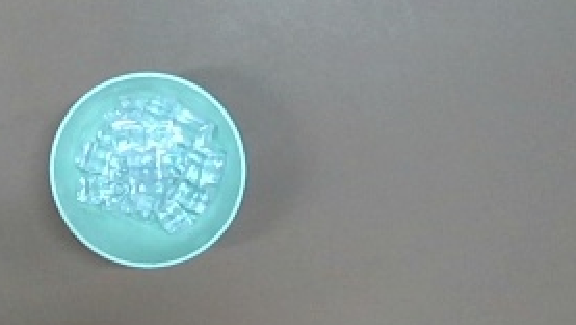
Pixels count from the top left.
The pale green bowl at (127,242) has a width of 13.4 centimetres.
